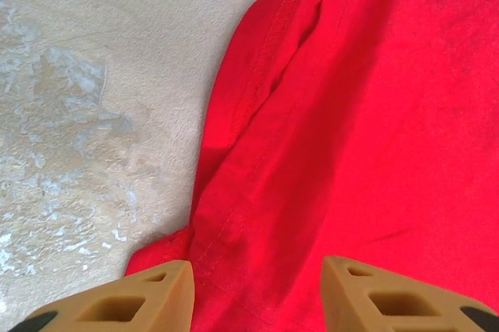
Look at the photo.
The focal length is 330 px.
- hand lateral shift for the red cloth at pixel (364, 137): 6 centimetres to the right
- the red cloth at pixel (364, 137) offset from the jaw tips along pointing direction: 9 centimetres
